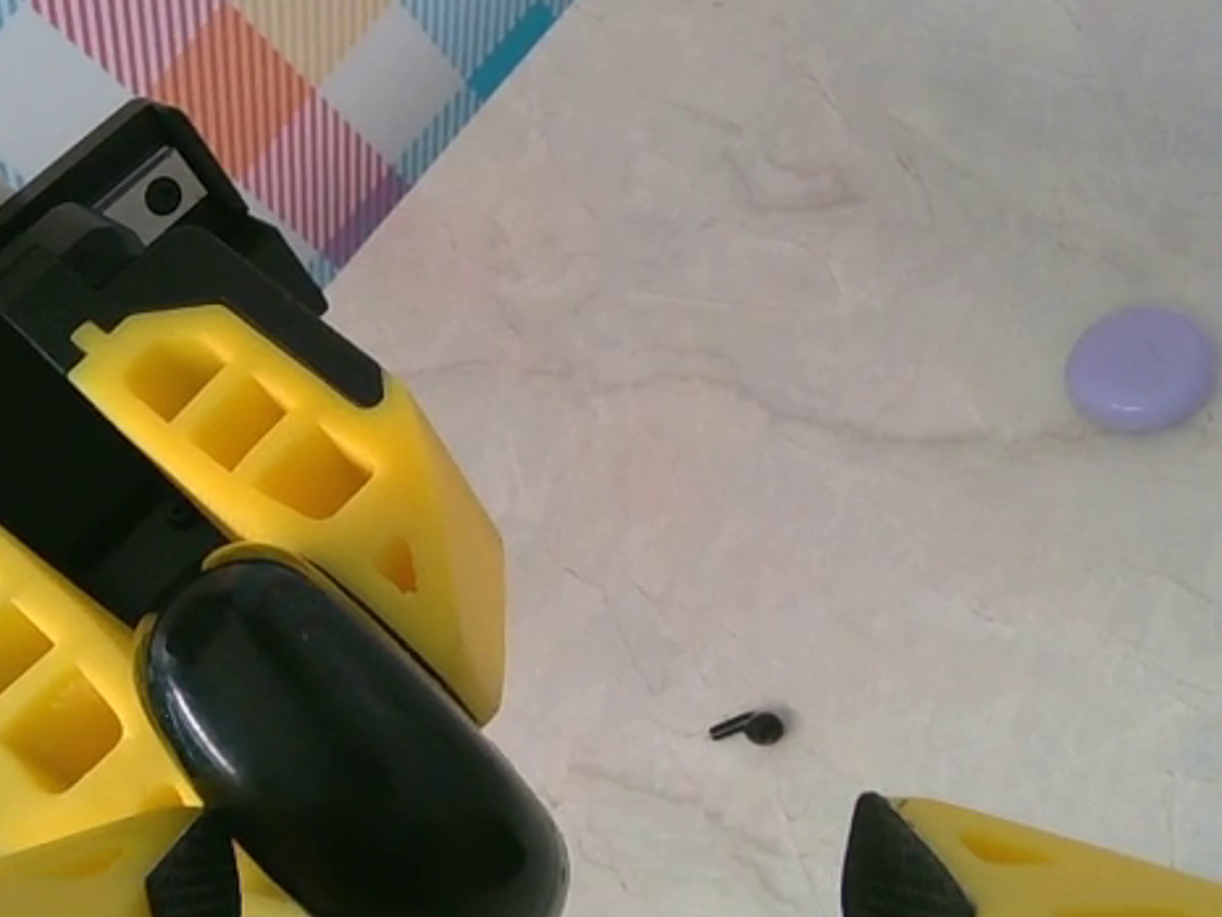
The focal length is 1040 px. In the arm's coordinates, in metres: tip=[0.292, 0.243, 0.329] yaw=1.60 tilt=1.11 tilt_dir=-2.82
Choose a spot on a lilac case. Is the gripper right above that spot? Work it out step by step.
Lilac case: at (1141, 371)
Going straight down, the gripper lands at: (540, 855)
Gap right in the image ≈ 0.092 m
Gap up in the image ≈ 0.215 m
Image right, in the arm's axes = (cos(yaw), sin(yaw)) = (cos(1.60), sin(1.60)) = (-0.029, 1.000)
Image up, in the arm's axes = (-sin(yaw), cos(yaw)) = (-1.000, -0.029)
Move = gap right × image right + gap up × image up = 0.092 × (-0.029, 1.000) + 0.215 × (-1.000, -0.029) = (-0.218, 0.086) m
Target = tip + move = (0.292, 0.243) + (-0.218, 0.086) = (0.074, 0.329) m
Distance to move = √((-0.218)² + 0.086²) = 0.234 m
Lined up (within 0.02 m)? 0.234 ≥ 0.02, so no
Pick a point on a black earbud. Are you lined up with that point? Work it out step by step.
Black earbud: at (750, 726)
Going straight down, the gripper lands at: (540, 855)
Gap right in the image ≈ -0.082 m (measured in the arm's xy plane; from this camera angle, the point appears right of the landing spot)
Gap up in the image ≈ 0.116 m
Image right, in the arm's axes = (cos(yaw), sin(yaw)) = (cos(1.60), sin(1.60)) = (-0.029, 1.000)
Image up, in the arm's axes = (-sin(yaw), cos(yaw)) = (-1.000, -0.029)
Move = gap right × image right + gap up × image up = -0.082 × (-0.029, 1.000) + 0.116 × (-1.000, -0.029) = (-0.114, -0.085) m
Target = tip + move = (0.292, 0.243) + (-0.114, -0.085) = (0.178, 0.158) m
Distance to move = √((-0.114)² + (-0.085)²) = 0.142 m
Lined up (within 0.02 m)? 0.142 ≥ 0.02, so no
